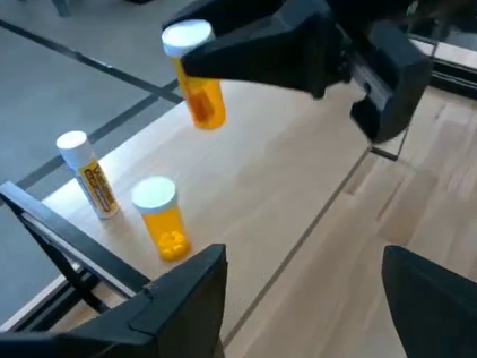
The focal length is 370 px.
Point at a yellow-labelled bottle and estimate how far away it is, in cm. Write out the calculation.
Pixel: (155, 197)
Edges: (145, 223), (180, 214)
Apparent size = √((180 - 145)² + (223 - 214)²) = 36 px
Actual size ≈ 2.2 cm
Depth = focal length × actual size / apparent size = 370 × 2.2 / 36 = 22.6 cm
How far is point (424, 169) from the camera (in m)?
0.539
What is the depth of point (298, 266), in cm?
43.0
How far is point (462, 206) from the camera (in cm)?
49.1
